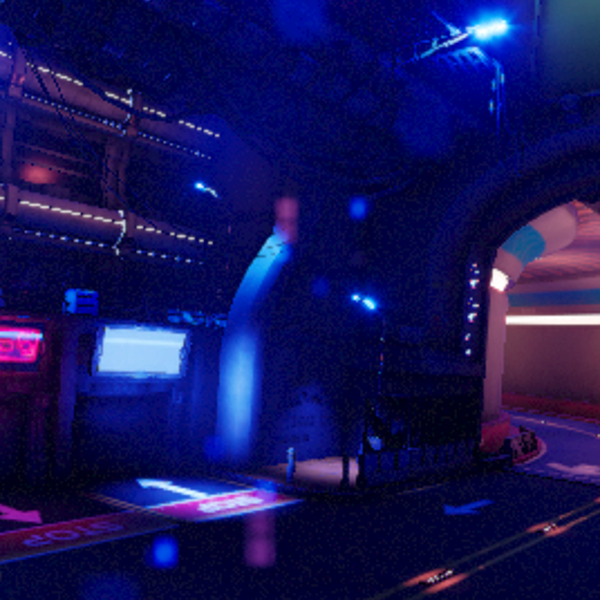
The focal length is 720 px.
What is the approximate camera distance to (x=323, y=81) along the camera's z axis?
63.5ft

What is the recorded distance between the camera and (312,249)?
2635 centimetres

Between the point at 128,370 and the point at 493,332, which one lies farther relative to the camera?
the point at 493,332

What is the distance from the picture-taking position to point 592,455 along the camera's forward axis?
3505 cm

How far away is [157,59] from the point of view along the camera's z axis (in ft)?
55.7

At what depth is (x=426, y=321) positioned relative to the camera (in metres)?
27.1

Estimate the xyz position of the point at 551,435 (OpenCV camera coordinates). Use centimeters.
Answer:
(1522, 838, 4354)

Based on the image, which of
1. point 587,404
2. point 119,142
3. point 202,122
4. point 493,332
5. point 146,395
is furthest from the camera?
point 587,404

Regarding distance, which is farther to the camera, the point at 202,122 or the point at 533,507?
the point at 202,122

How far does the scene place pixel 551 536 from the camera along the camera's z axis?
1801 cm

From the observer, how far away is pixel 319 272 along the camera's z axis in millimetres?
26690

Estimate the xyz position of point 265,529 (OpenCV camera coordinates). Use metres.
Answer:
(-0.85, 5.51, 16.63)

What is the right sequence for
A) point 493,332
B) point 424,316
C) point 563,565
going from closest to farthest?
point 563,565
point 424,316
point 493,332

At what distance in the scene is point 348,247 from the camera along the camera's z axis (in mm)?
28179

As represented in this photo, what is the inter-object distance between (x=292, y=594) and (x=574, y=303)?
53.7 metres

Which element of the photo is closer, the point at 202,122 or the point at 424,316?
the point at 424,316

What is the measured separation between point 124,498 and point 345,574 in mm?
7648

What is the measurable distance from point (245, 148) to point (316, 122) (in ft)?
33.8

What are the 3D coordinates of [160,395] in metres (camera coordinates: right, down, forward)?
(-4.73, 3.27, 23.70)

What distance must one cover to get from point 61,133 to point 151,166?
448 centimetres

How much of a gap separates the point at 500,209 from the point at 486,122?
403 centimetres

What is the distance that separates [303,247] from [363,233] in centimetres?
445

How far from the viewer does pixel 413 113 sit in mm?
23237
